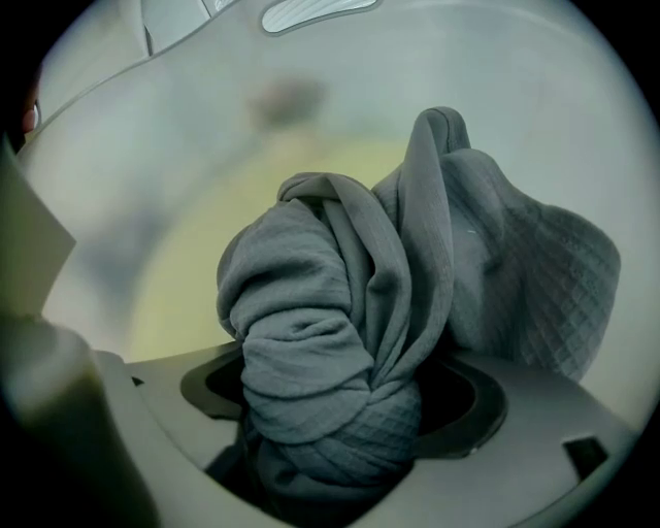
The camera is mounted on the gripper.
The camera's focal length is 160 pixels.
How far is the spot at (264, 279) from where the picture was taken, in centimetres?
Estimated at 8.4 cm.
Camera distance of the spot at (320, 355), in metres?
About 0.064 m.
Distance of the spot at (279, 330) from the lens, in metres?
Estimated at 0.068 m.
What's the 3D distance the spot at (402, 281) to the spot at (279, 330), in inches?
approx 2.6 in
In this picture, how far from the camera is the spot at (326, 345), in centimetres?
About 6.5 cm.
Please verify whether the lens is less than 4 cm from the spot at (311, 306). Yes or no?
no
